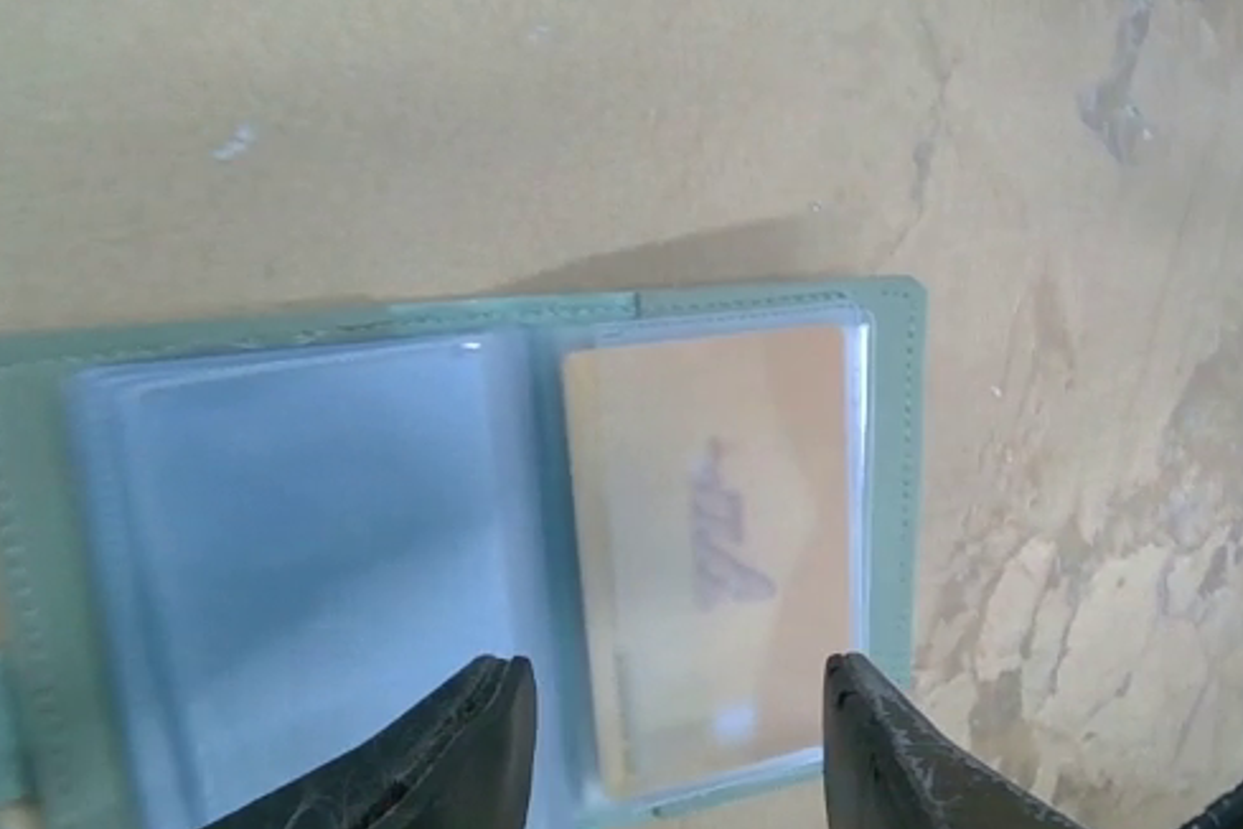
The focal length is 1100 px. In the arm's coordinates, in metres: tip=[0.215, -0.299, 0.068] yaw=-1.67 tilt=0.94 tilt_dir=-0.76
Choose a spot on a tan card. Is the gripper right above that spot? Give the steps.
Tan card: pixel (705, 420)
Spot straight below the gripper: (506, 615)
Gap right in the picture ≈ 0.035 m
Gap up in the picture ≈ 0.032 m
Picture right, in the arm's axes = (cos(yaw), sin(yaw)) = (cos(-1.67), sin(-1.67)) = (-0.099, -0.995)
Picture up, in the arm's axes = (-sin(yaw), cos(yaw)) = (0.995, -0.099)
Move = gap right * picture right + gap up * picture up = 0.035 * (-0.099, -0.995) + 0.032 * (0.995, -0.099) = (0.028, -0.038) m
Target = tip + move = (0.215, -0.299) + (0.028, -0.038) = (0.243, -0.337) m
Distance to move = sqrt(0.028^2 + (-0.038)^2) = 0.047 m
Lined up (within 0.02 m)? 0.047 >= 0.02, so no
